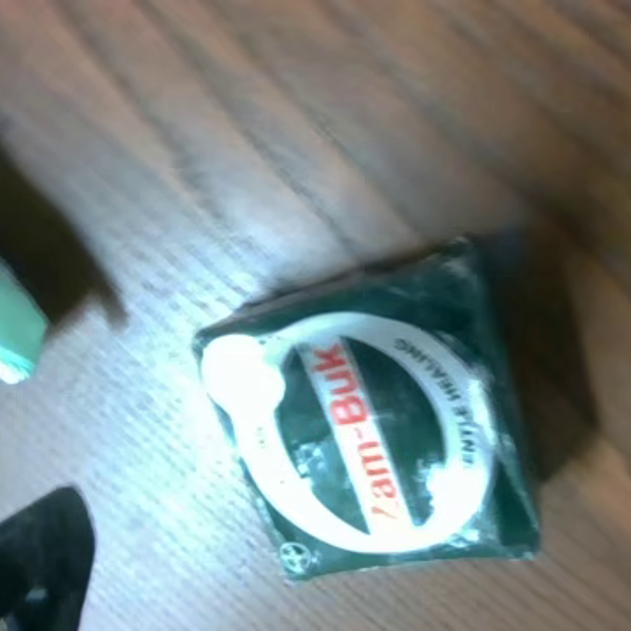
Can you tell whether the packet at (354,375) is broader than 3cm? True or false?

true

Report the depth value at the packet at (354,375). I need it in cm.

11.5cm

